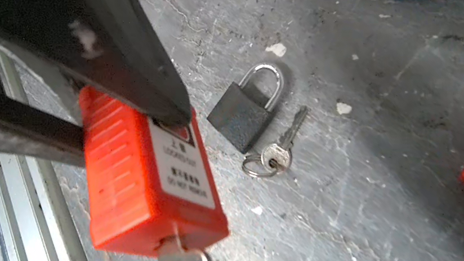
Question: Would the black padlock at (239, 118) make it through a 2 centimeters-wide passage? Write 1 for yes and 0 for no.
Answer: 0

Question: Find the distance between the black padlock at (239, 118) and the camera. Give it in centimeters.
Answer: 22.3 centimeters.

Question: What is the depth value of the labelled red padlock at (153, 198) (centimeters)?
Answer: 8.8 centimeters.

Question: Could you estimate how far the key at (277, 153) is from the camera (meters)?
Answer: 0.217 meters.

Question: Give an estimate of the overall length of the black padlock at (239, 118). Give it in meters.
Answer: 0.052 meters.

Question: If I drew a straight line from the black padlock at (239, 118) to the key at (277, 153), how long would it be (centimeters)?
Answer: 2.8 centimeters.

